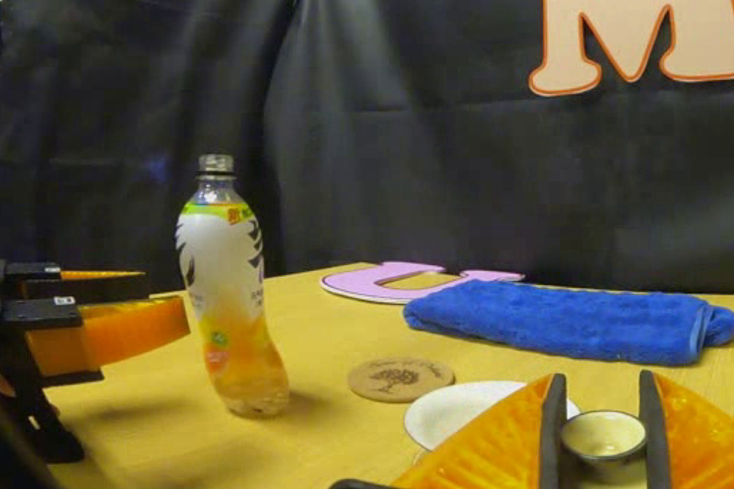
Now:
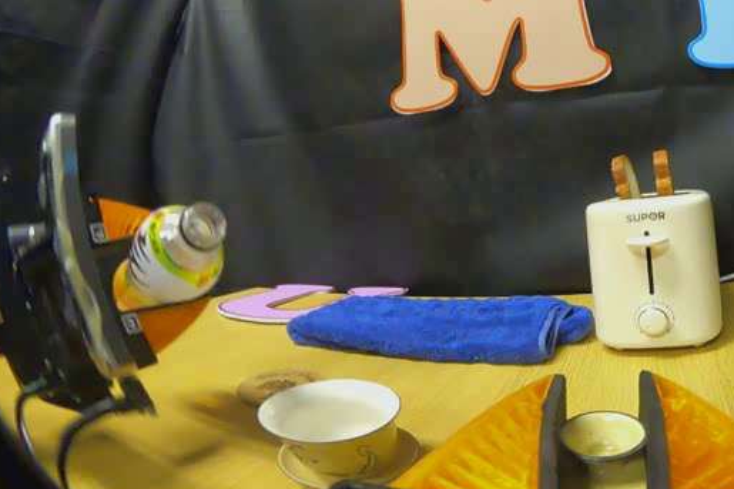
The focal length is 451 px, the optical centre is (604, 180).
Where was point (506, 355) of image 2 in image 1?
[653, 355]
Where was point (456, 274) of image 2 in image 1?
[582, 264]
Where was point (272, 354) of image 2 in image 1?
[386, 338]
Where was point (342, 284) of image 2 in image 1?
[455, 265]
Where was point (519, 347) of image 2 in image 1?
[668, 347]
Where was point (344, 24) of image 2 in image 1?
[476, 2]
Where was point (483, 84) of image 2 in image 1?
[629, 71]
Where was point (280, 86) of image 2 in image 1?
[404, 61]
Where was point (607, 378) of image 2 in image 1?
out of view
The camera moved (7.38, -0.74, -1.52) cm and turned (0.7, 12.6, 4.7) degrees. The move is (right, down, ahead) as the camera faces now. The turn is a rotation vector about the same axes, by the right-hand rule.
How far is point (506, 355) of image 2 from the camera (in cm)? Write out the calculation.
Same point in image 1: (653, 355)
Lens distortion: too large to triangulate
Depth by eye ≈ 43.4 cm
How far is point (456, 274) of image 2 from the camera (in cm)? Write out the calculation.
Same point in image 1: (582, 264)
Lens distortion: too large to triangulate
Depth by eye ≈ 79.6 cm
